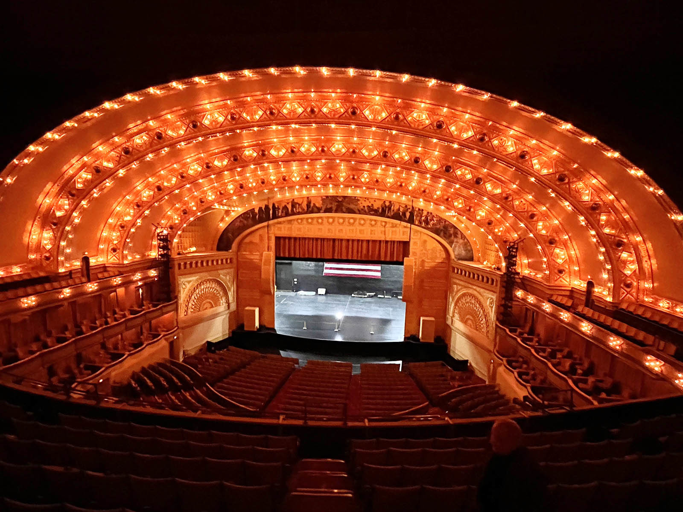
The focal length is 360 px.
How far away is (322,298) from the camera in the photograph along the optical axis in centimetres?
2684

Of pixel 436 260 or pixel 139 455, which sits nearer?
pixel 139 455

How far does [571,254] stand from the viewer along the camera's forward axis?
43.7 feet

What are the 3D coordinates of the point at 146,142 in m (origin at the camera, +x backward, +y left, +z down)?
(-11.64, 6.23, -3.63)

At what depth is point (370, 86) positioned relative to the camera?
29.5 feet

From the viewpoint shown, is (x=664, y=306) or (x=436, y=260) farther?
(x=436, y=260)

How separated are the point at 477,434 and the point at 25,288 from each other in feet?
43.2

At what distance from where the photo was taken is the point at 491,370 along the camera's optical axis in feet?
51.8

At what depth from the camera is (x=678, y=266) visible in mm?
9492

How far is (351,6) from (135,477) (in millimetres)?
7005

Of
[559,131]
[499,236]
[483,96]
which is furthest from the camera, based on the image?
[499,236]

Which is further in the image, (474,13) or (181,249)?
(181,249)

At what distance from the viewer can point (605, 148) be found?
7.60 m

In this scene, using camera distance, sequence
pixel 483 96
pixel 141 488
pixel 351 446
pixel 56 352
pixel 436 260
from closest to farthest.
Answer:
pixel 141 488 < pixel 351 446 < pixel 483 96 < pixel 56 352 < pixel 436 260

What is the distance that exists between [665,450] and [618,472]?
132 centimetres

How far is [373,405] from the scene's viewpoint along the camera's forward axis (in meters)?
10.5

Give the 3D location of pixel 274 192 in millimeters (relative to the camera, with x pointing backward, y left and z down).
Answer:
(-18750, 3455, -3279)

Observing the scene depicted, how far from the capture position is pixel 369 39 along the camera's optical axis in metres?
6.31

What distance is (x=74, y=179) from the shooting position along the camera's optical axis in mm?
11938

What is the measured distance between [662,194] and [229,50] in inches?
373

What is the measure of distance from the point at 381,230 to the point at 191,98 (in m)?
12.1

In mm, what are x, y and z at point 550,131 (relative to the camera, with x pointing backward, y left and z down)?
(-9016, -5173, -3074)

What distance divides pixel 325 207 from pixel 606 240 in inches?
484
